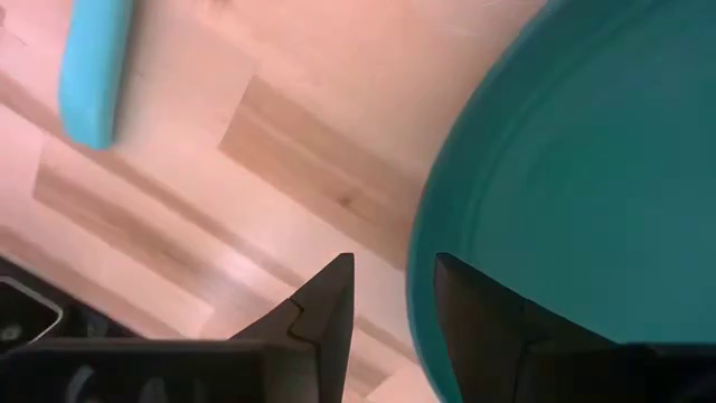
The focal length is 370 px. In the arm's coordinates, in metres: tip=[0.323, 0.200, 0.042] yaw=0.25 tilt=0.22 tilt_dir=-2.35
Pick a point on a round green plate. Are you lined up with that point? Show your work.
Round green plate: pixel (582, 168)
Going straight down, the gripper lands at: (406, 197)
Offset right in the image ~ 0.062 m
Offset up in the image ~ 0.019 m
Image right, in the arm's axes = (cos(yaw), sin(yaw)) = (cos(0.25), sin(0.25)) = (0.969, 0.247)
Image up, in the arm's axes = (-sin(yaw), cos(yaw)) = (-0.247, 0.969)
Move = offset right * image right + offset up * image up = 0.062 * (0.969, 0.247) + 0.019 * (-0.247, 0.969) = (0.055, 0.034) m
Target = tip + move = (0.323, 0.200) + (0.055, 0.034) = (0.378, 0.234) m
Length of the move = sqrt(0.055**2 + 0.034**2) = 0.065 m
Lined up (within 0.02 m)? 0.065 >= 0.02, so no
